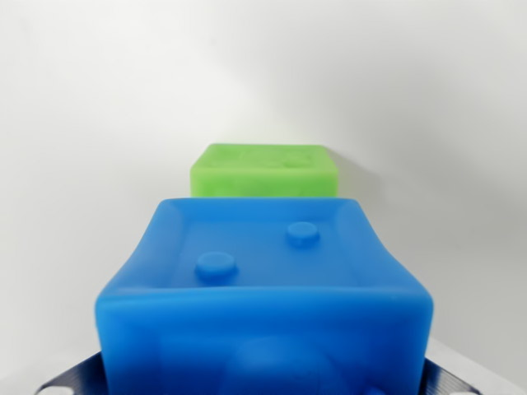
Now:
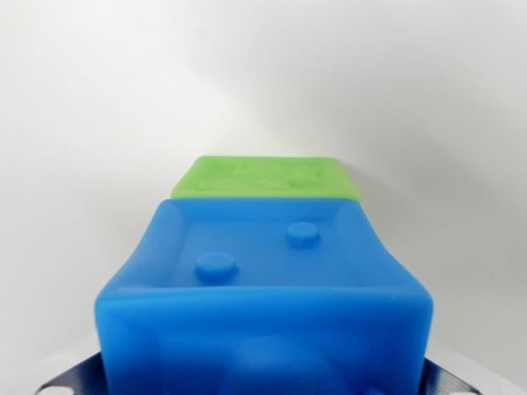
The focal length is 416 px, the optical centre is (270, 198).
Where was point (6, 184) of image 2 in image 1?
[47, 167]
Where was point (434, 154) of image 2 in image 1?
[406, 142]
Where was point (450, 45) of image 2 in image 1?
[417, 51]
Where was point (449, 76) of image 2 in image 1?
[417, 77]
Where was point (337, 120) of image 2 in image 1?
[325, 113]
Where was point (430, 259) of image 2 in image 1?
[404, 231]
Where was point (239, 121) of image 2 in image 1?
[243, 114]
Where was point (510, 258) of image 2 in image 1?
[472, 231]
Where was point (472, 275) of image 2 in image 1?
[439, 245]
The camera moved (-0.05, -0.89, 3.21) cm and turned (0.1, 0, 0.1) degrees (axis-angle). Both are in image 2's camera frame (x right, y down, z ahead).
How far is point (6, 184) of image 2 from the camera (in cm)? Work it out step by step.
In image 1: (47, 167)
Lens distortion: small
With the camera's turn undone = (47, 167) rotated by (-0.1, 0, -0.1) degrees = (47, 168)
Disparity in x = 47 - 6 = 41 px
Pixels from centre = 47 - 270 = -223 px
Depth = (focal length * move right - pixels from centre * move ahead) / disparity = (416 * (-0.05) - (-223) * 3.21) / 41 = (-20.8 - (-715.83)) / 41 = 695.03 / 41 = 17.0 cm
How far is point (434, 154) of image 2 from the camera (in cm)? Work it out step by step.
In image 1: (406, 142)
Lens distortion: small
With the camera's turn undone = (406, 142) rotated by (-0.1, 0, -0.1) degrees = (406, 143)
Disparity in x = 406 - 434 = -28 px
Pixels from centre = 406 - 270 = 136 px
Depth = (focal length * move right - pixels from centre * move ahead) / disparity = (416 * (-0.05) - 136 * 3.21) / (-28) = (-20.8 - 436.56) / (-28) = -457.36 / (-28) = 16.3 cm
